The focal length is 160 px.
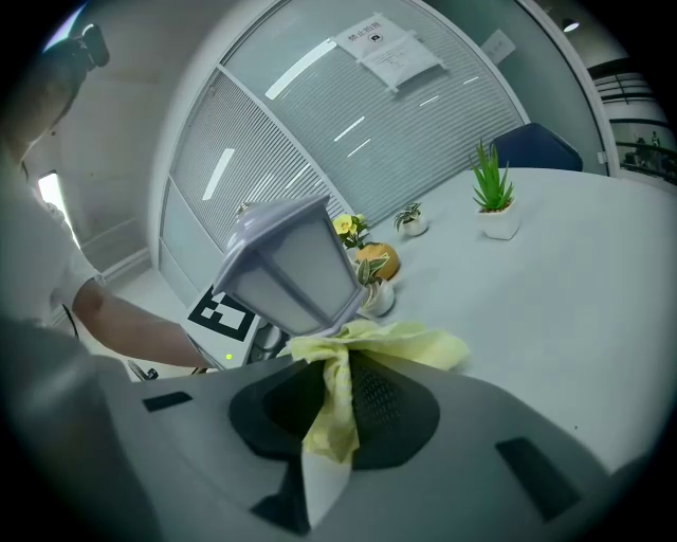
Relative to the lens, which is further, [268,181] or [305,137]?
[268,181]

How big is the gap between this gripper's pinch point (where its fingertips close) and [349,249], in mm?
351

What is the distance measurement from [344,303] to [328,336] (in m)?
0.03

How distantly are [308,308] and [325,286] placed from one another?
0.01m

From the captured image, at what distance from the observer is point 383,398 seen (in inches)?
2.54

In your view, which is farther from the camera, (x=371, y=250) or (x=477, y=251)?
(x=371, y=250)

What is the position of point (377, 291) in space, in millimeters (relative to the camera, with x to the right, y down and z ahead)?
(53, 29, 201)

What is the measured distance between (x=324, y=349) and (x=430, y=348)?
0.256 ft

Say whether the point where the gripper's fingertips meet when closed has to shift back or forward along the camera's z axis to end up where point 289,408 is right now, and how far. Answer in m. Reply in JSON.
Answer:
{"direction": "back", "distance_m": 0.043}

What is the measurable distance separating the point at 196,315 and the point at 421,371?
0.16 m

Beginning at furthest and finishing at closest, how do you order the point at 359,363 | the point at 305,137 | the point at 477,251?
1. the point at 305,137
2. the point at 477,251
3. the point at 359,363

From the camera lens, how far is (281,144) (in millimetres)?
743

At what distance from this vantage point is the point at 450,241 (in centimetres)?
25.8

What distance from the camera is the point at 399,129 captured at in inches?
23.05

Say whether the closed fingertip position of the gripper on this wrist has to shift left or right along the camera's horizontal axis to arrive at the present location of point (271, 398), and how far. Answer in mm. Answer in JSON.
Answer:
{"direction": "left", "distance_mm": 20}

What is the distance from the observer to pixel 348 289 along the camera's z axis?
3.36 inches

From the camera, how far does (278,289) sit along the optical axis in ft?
0.20

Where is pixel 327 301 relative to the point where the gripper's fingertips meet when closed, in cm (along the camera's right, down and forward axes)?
(0.3, -3.8, -3.2)

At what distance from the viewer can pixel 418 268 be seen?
0.27m

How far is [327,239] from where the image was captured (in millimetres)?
74

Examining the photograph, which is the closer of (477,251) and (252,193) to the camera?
(477,251)

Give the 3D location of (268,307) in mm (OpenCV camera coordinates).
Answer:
(-31, 18, 69)

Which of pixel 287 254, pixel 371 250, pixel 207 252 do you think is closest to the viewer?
pixel 287 254

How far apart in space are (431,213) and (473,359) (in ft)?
1.49

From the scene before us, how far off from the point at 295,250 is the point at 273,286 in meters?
0.02

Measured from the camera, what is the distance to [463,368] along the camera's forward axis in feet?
0.33

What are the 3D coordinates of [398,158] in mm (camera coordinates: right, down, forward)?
(300, -535, 654)
